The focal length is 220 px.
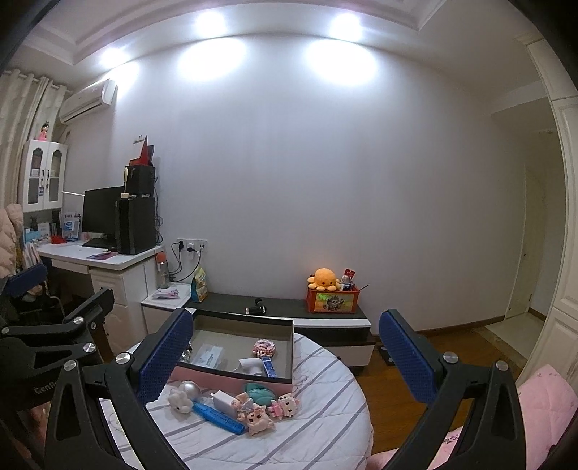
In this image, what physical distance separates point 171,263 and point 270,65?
170.2cm

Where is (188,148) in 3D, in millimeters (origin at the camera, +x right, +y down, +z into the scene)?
(-701, -720, 1396)

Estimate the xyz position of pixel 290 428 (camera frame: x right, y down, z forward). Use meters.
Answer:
(0.010, 0.310, 0.289)

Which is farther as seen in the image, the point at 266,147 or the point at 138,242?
the point at 266,147

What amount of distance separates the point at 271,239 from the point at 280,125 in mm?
806

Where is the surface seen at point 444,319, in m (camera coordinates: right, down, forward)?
(1.571, 0.700, 1.686)

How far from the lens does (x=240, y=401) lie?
307 mm

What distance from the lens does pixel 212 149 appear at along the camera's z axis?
1.403m

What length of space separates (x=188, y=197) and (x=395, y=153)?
1.556 m

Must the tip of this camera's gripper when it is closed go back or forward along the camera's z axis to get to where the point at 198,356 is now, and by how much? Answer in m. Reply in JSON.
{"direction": "forward", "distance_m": 0.293}

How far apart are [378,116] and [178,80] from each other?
1.622 metres

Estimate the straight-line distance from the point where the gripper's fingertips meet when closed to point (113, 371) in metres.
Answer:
0.099

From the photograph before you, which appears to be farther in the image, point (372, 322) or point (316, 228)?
point (372, 322)

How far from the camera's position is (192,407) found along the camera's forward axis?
30.2 cm

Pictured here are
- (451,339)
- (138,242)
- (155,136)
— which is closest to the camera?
(138,242)

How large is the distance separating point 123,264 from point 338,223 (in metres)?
1.405

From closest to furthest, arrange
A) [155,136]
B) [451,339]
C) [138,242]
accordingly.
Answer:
[138,242], [155,136], [451,339]

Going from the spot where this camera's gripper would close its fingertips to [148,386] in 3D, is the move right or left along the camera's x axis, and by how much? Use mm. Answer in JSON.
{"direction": "left", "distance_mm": 52}

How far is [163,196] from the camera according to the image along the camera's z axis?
145.4cm

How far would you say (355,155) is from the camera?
142.6 cm

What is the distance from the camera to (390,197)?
148.2 centimetres

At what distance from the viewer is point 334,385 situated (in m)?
0.404

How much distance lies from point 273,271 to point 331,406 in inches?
48.81

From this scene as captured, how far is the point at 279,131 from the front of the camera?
4.559ft

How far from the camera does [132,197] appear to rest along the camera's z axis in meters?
1.143

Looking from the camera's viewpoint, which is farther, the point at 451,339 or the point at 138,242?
the point at 451,339

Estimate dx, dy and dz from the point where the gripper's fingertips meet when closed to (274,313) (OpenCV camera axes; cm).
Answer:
(-6.7, 37.2, 121.6)
